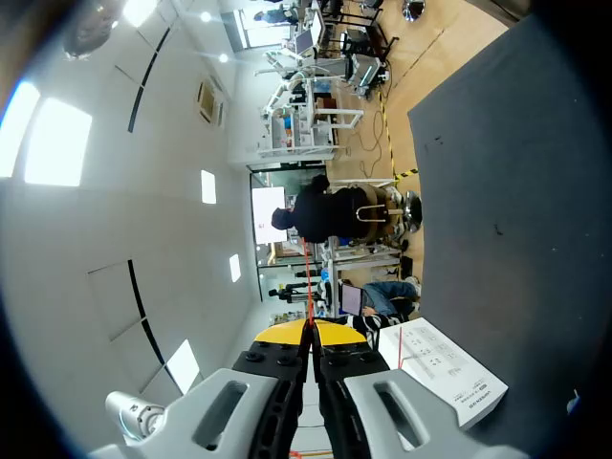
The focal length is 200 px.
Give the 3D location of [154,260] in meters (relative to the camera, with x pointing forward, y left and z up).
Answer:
(1.774, 1.785, -0.301)

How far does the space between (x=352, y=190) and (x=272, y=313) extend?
4690mm

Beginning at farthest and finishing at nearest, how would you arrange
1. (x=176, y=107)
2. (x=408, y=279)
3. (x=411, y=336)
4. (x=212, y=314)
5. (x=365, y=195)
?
1. (x=212, y=314)
2. (x=176, y=107)
3. (x=408, y=279)
4. (x=365, y=195)
5. (x=411, y=336)

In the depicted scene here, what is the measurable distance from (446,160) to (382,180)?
1.639m

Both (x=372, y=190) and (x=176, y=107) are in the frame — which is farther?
(x=176, y=107)

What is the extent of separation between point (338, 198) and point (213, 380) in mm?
1468

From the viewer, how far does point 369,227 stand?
4.893 ft

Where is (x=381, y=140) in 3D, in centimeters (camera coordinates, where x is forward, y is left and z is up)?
(204.8, -80.5, 108.4)

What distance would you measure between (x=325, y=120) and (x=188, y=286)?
424.2 centimetres

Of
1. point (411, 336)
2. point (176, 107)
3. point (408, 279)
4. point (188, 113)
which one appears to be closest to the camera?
point (411, 336)

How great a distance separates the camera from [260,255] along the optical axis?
238.50 inches

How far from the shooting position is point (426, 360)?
241 mm

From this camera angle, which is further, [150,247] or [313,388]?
[313,388]

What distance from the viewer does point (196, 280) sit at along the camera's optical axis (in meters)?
2.747

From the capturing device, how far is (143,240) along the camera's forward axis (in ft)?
5.272

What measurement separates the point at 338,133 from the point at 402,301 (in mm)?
3569

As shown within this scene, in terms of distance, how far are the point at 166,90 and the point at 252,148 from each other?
2.704m

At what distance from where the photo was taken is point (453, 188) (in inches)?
10.74

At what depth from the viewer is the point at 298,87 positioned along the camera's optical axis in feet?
9.364

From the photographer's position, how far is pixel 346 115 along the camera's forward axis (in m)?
3.062

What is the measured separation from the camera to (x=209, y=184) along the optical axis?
3372 mm

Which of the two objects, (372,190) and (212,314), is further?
(212,314)

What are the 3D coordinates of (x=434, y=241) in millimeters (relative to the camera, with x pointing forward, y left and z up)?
(343, -242, -14)
